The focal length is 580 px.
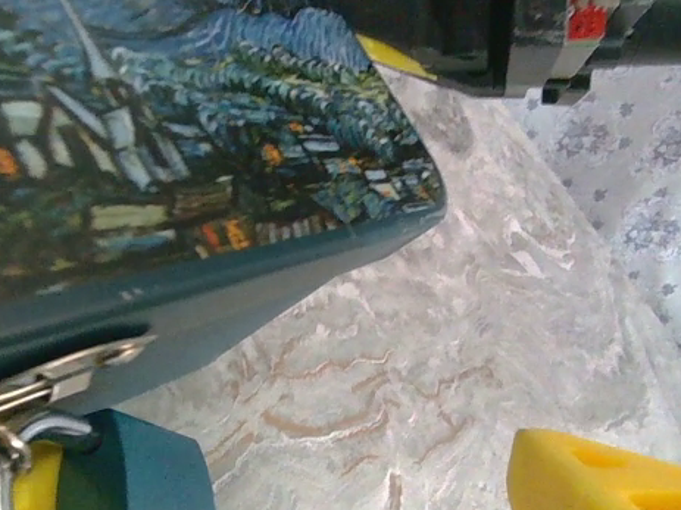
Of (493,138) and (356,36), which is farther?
(493,138)

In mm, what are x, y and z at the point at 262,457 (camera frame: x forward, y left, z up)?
(145, 20, -51)

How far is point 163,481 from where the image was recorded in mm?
78

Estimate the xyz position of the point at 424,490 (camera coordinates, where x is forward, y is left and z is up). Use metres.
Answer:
(0.184, -0.026, -0.074)

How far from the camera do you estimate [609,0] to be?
9.9 centimetres

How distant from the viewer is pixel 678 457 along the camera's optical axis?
0.39 m

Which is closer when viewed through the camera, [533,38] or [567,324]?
[533,38]

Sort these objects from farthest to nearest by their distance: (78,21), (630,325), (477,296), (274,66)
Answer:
(630,325) > (477,296) > (274,66) > (78,21)

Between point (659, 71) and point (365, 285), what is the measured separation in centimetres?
48.7

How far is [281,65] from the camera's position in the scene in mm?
89

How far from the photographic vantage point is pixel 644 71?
567mm

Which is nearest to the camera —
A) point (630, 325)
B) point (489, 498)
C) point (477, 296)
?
point (489, 498)

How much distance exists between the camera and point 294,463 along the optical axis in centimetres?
15.1

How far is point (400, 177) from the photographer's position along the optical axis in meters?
0.10

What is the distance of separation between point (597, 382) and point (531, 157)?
0.808 ft

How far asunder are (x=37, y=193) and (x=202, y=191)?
0.02 m

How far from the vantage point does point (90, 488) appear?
7.5cm

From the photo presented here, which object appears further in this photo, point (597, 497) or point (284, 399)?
point (284, 399)

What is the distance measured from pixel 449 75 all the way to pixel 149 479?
0.12m

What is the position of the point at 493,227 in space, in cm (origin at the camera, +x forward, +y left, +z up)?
(36.2, -9.3, 1.7)

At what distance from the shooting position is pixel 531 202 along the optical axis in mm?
454

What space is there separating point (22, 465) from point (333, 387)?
0.398ft

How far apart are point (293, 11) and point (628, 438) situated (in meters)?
0.33
